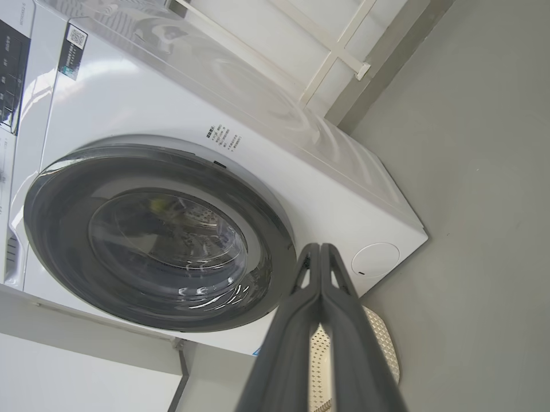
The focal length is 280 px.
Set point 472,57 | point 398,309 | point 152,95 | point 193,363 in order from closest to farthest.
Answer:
1. point 152,95
2. point 398,309
3. point 472,57
4. point 193,363

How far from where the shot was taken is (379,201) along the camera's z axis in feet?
1.619

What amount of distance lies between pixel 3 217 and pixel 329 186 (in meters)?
0.566

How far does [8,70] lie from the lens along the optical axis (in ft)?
1.281

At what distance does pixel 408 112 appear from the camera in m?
0.844

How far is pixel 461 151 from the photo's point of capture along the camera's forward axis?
57.8 cm

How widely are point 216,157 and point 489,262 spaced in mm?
469

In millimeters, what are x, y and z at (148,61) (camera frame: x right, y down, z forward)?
(-162, -187, 381)

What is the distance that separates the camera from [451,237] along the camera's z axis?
51.1cm

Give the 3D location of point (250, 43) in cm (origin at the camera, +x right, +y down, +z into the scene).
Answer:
(-8.8, -58.6, 102.4)

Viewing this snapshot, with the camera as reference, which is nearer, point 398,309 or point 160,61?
point 160,61

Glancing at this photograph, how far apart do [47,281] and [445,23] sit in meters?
1.328

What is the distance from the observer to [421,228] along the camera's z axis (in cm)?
52.9

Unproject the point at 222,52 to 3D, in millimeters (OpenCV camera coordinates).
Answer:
(-111, -328, 617)

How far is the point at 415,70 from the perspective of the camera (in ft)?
3.080

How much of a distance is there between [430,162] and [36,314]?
6.380 feet

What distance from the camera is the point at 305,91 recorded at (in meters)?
1.023

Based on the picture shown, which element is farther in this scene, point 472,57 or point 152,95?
point 472,57

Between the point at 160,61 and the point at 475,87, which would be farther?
the point at 475,87

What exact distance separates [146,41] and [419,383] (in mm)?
693

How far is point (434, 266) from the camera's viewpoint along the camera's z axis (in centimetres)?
51.9

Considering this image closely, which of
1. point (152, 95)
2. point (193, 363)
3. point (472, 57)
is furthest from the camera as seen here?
point (193, 363)

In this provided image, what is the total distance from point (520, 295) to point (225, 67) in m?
0.622
